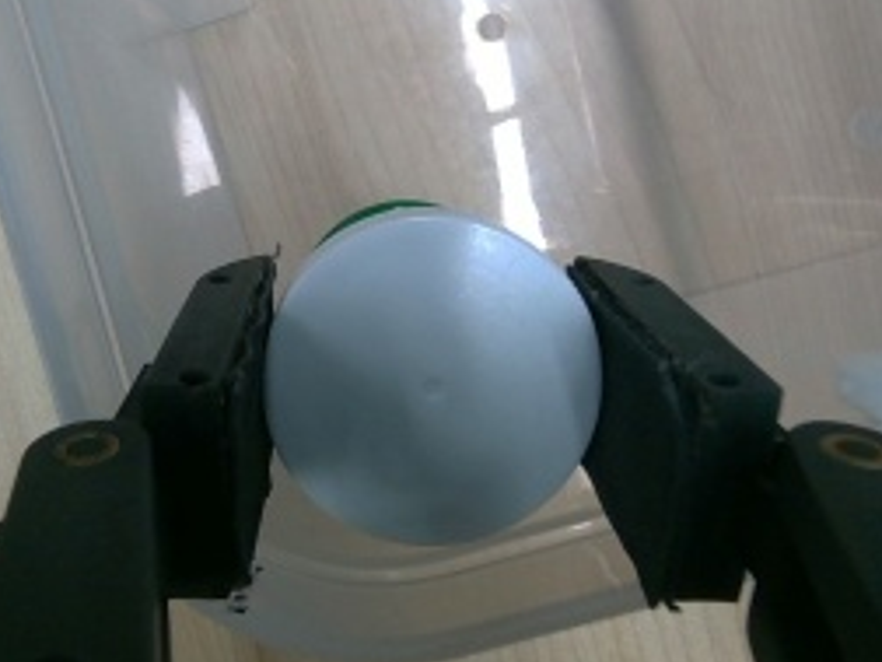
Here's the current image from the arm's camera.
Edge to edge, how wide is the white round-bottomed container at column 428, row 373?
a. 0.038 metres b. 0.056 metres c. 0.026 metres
a
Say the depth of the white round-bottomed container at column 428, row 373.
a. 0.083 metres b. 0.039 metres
a
